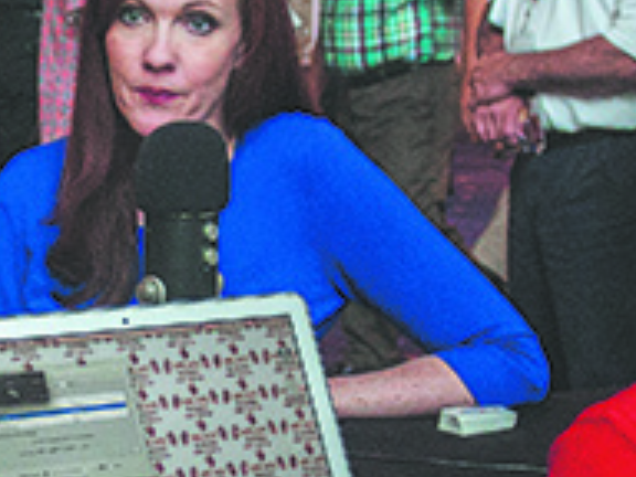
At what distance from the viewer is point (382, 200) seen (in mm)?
2279

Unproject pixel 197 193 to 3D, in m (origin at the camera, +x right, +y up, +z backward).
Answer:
(-0.12, 0.04, -1.57)

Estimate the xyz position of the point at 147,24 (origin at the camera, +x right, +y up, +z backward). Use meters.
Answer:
(-0.24, 0.30, -2.30)

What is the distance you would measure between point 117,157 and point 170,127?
73 cm

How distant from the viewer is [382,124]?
203 inches

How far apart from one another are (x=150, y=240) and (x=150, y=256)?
0.02 meters

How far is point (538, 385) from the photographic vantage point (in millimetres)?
2151

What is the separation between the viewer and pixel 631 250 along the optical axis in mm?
3205

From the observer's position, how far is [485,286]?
218 cm

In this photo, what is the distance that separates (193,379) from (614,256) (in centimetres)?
180

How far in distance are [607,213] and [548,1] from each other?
46 centimetres

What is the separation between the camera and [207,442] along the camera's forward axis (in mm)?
1513

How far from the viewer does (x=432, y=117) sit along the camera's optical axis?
5186 mm

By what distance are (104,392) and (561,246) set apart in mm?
1879

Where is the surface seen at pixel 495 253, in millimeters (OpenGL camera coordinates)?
(443, -37, -4301)

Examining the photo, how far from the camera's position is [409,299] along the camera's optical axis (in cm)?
225

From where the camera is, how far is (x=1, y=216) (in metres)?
2.28

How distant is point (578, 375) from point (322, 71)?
2352 mm
